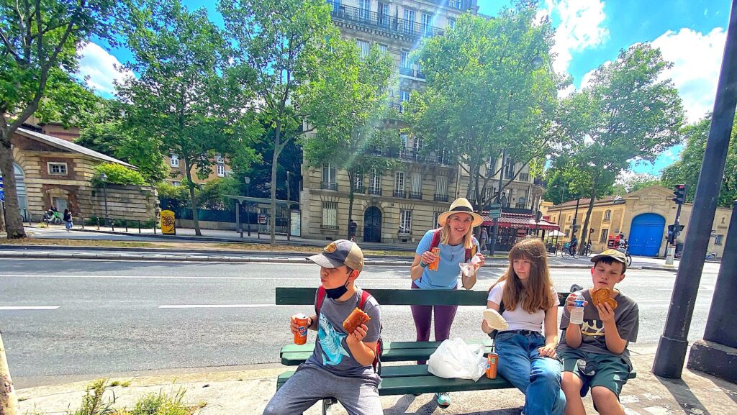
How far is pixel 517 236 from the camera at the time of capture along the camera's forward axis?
842 inches

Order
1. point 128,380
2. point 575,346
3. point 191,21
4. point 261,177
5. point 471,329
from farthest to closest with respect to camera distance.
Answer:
point 261,177 → point 191,21 → point 471,329 → point 128,380 → point 575,346

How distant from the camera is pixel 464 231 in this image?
8.75 ft

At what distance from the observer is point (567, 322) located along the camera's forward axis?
228 cm

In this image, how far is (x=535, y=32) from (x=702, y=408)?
15968 mm

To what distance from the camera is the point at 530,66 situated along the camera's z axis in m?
13.3

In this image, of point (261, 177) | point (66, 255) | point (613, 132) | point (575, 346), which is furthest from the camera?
point (261, 177)

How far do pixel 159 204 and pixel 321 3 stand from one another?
22769 millimetres

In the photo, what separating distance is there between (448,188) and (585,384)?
21.5m

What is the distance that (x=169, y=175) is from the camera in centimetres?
3750

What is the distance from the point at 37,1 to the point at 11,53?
7.44ft

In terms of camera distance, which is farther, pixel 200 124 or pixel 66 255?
pixel 200 124

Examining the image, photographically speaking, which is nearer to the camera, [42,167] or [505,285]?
[505,285]

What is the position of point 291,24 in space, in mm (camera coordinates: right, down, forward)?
(-3642, -8720, 11914)

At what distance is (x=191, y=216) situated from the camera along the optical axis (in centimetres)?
2444

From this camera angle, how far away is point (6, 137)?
10250 mm

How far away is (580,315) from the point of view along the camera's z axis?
2.08 metres

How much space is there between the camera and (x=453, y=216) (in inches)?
105

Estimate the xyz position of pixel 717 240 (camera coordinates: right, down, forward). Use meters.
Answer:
(38.63, 3.67, 27.78)

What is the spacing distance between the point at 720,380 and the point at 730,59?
12.2 feet

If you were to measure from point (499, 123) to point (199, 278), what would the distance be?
49.2ft

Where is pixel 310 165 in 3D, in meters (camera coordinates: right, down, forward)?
(-4.02, -2.95, 17.41)

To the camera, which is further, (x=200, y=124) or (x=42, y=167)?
(x=42, y=167)
